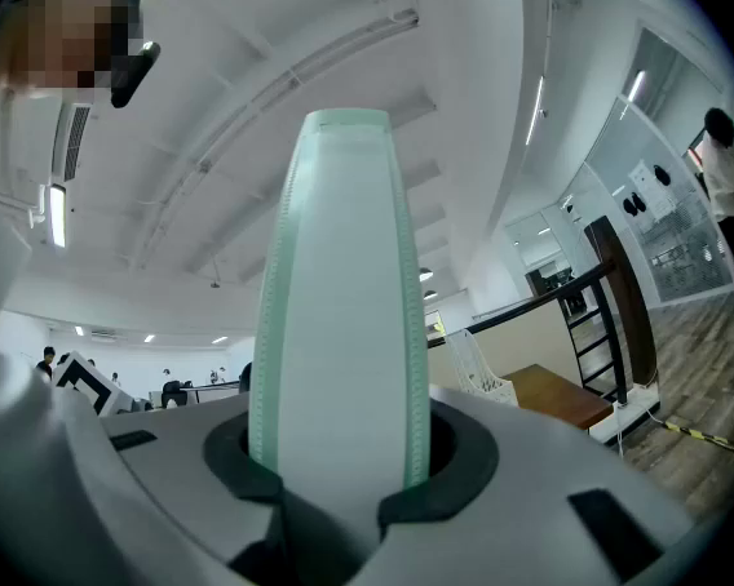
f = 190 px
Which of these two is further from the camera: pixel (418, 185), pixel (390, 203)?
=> pixel (418, 185)
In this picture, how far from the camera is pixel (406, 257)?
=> around 70 mm
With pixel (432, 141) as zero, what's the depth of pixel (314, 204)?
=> around -2426 mm
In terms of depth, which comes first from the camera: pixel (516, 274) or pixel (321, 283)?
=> pixel (321, 283)
